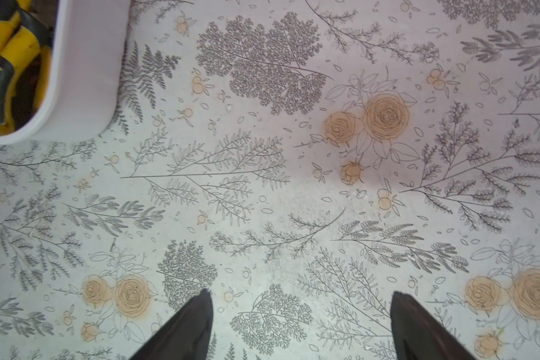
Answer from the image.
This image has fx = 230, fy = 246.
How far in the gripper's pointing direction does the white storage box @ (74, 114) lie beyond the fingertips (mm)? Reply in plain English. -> 132 mm more.
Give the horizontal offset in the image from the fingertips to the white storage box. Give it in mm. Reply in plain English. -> I'd say 189 mm to the left.
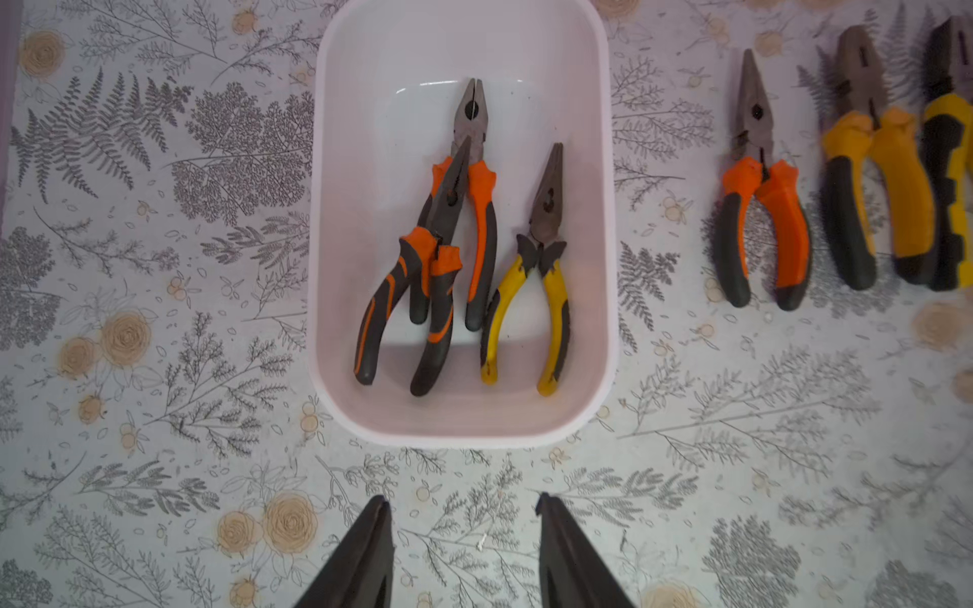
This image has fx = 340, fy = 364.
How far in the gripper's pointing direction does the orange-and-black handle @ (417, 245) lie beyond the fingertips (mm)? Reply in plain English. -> 143 mm more.
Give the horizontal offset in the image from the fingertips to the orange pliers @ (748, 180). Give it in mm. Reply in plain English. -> I'd say 176 mm to the right.
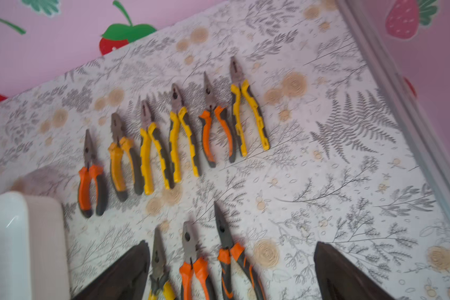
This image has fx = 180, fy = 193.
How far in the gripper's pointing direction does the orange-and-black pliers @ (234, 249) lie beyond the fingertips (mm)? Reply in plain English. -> 118 mm more.
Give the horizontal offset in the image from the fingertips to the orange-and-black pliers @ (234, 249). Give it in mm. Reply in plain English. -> I'd say 5 mm to the right.
